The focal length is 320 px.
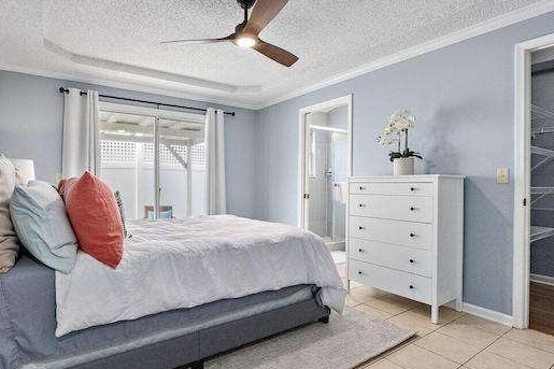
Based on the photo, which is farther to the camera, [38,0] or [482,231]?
[482,231]

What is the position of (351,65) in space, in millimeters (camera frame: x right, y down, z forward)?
(833, -1362, 3799)

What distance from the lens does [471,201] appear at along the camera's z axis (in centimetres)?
288

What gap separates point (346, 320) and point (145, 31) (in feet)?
10.0

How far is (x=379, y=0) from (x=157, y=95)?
124 inches

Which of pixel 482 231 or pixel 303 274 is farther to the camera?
pixel 482 231

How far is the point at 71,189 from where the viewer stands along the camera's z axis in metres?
1.55

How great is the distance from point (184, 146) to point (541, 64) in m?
4.49

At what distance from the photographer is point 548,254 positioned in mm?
3767

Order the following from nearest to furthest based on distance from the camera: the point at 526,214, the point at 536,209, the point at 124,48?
1. the point at 526,214
2. the point at 124,48
3. the point at 536,209

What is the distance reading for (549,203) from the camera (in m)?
3.79

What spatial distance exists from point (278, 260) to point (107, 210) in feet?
3.65

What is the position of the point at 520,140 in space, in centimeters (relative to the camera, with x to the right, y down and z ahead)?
(185, -33, 262)

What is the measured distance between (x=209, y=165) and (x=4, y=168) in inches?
133

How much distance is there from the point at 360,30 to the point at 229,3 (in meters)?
1.23

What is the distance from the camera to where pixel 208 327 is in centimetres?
179

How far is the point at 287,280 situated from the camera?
2.14 m

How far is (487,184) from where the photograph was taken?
2.80m

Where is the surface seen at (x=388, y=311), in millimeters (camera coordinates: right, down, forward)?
(962, 1110, 2817)

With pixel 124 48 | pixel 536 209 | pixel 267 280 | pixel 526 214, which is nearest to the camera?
pixel 267 280

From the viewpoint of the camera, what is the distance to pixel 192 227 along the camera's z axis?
8.42 ft

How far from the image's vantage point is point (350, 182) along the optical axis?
331 centimetres

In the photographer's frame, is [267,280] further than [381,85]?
No
